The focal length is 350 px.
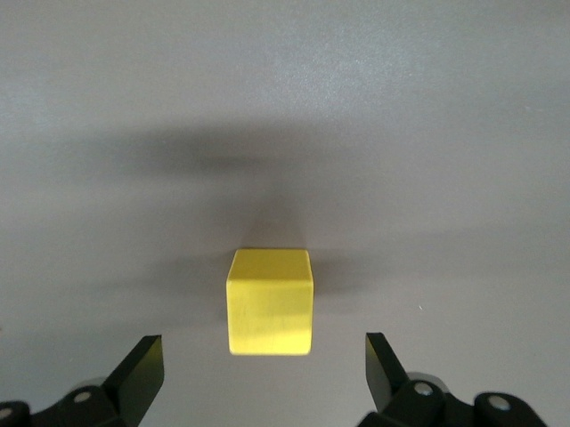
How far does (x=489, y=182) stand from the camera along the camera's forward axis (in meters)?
0.226

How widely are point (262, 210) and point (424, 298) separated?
0.441 ft

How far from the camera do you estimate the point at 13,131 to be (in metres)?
0.216

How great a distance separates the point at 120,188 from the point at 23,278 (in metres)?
0.104

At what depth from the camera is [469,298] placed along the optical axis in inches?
9.85

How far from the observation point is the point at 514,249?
23.9cm

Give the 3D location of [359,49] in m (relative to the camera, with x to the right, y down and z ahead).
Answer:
(0.043, -0.098, 0.203)

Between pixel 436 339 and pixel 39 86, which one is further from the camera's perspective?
pixel 436 339

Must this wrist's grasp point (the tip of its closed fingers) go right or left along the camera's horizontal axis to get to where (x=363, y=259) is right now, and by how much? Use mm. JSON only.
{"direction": "right", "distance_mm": 64}

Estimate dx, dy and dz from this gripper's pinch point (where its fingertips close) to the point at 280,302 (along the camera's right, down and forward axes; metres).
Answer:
(0.007, -0.009, 0.036)

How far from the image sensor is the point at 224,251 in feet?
0.788

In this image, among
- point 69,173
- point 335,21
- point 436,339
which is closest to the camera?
point 335,21

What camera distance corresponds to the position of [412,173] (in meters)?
0.224

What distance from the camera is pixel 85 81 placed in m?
0.208

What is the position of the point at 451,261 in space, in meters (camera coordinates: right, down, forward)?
(0.116, 0.033, 0.242)

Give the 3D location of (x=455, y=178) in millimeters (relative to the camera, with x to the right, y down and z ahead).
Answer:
(110, -24, 225)

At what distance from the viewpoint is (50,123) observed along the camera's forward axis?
0.705 ft

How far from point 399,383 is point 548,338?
22.2 centimetres

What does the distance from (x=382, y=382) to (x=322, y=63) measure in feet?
0.565

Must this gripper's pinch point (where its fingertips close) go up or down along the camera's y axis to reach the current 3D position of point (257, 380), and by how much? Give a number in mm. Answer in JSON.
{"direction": "down", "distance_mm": 71}

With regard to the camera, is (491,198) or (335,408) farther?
(335,408)

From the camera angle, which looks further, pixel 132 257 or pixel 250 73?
pixel 132 257

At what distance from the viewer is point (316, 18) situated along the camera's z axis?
0.198 m

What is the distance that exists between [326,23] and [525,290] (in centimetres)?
23.0

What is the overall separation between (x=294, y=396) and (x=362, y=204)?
166 millimetres

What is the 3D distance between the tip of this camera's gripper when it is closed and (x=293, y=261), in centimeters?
6.6

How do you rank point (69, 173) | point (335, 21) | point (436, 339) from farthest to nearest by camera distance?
point (436, 339), point (69, 173), point (335, 21)
